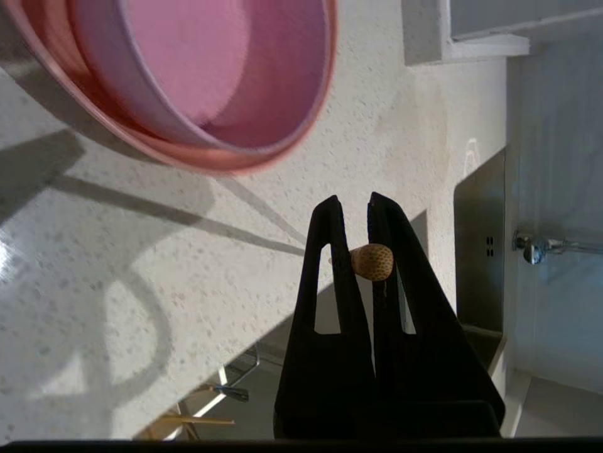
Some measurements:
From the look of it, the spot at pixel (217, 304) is twenty-four centimetres from the camera.
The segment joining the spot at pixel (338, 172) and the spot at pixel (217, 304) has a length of fifteen centimetres.
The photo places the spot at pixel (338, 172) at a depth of thirty-three centimetres.
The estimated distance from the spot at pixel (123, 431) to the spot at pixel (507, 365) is one hundred six centimetres.
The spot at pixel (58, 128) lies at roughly seventeen centimetres from the camera.
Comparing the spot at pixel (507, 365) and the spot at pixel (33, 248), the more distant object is the spot at pixel (507, 365).
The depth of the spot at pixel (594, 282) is ninety-four centimetres.
